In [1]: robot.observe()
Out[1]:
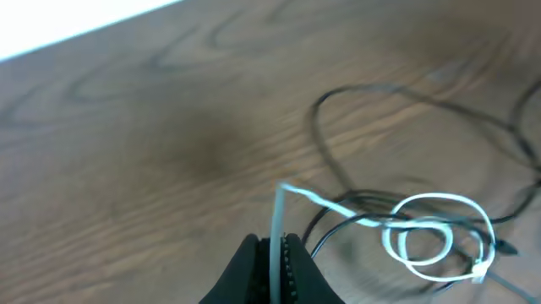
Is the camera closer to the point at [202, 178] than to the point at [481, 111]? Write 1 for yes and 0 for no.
1
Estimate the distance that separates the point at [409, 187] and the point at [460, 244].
roughly 8.4 centimeters
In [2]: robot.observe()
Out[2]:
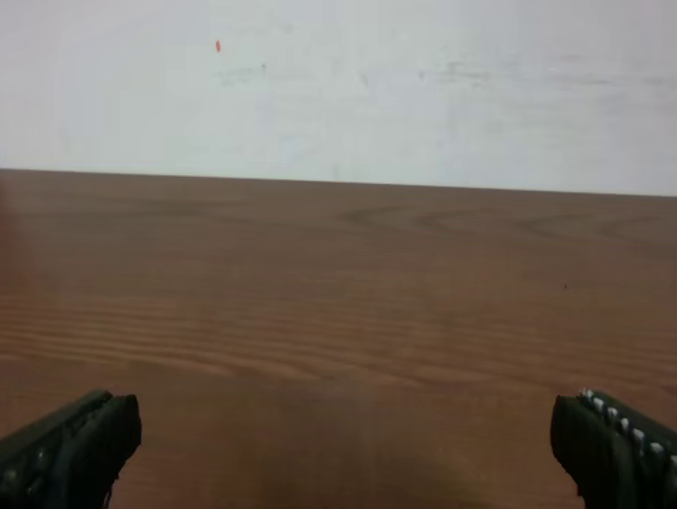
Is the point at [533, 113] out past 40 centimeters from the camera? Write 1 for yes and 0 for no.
1
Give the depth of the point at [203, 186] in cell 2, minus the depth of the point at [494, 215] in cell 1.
27.9 centimeters
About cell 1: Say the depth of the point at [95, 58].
roughly 38.9 centimeters
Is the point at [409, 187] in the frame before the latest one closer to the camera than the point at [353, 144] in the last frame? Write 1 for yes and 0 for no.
1
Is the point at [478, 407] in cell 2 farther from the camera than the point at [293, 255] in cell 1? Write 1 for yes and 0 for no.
1
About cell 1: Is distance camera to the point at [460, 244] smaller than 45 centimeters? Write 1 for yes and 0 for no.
1
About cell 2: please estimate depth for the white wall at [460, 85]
roughly 54.9 centimeters
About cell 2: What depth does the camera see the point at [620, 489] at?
roughly 8.0 centimeters
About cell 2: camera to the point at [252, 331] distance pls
roughly 36.8 centimeters
